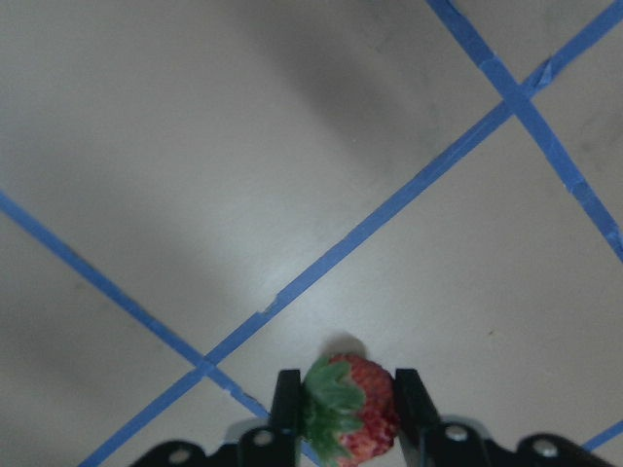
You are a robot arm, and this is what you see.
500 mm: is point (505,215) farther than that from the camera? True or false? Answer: False
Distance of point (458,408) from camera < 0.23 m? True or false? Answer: False
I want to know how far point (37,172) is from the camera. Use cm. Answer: Approximately 24.4 cm
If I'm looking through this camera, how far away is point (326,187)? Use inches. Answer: Approximately 9.9 in
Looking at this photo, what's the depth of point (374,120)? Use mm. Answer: Approximately 238 mm
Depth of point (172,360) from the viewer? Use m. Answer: Approximately 0.289 m
